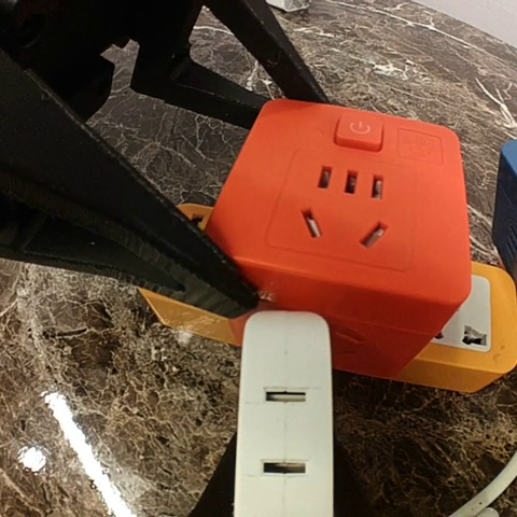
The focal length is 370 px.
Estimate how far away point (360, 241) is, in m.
0.076
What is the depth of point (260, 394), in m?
0.061
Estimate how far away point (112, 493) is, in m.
0.120
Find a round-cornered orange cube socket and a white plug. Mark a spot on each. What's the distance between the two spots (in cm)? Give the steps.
Round-cornered orange cube socket: pixel (339, 214), depth: about 8.0 cm
White plug: pixel (284, 457), depth: about 5.5 cm
Offset across the image: about 4.4 cm
Depth offset = 8.0 - 5.5 = 2.5 cm
Total distance = sqrt(offset across the image^2 + depth offset^2) = sqrt(4.4^2 + 2.5^2) = 5.1 cm
